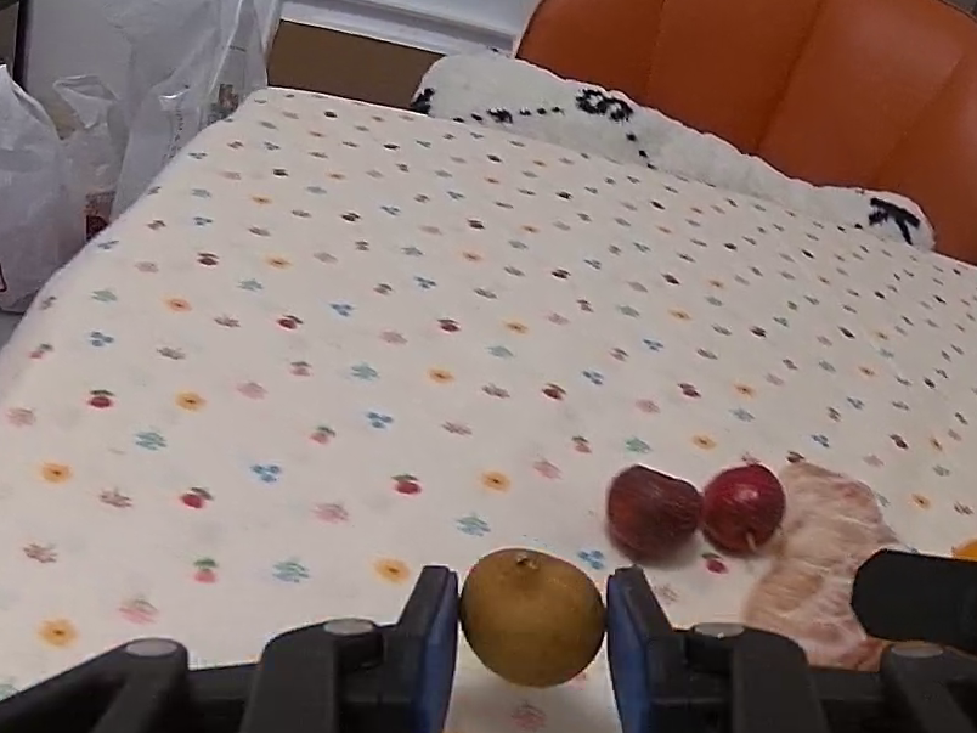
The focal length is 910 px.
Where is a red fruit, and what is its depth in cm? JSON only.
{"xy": [745, 497], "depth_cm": 24.5}
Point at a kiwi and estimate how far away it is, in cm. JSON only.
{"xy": [530, 607], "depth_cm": 14.8}
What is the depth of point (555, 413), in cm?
28.6
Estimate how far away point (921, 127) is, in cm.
76.5
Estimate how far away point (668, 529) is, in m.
0.235
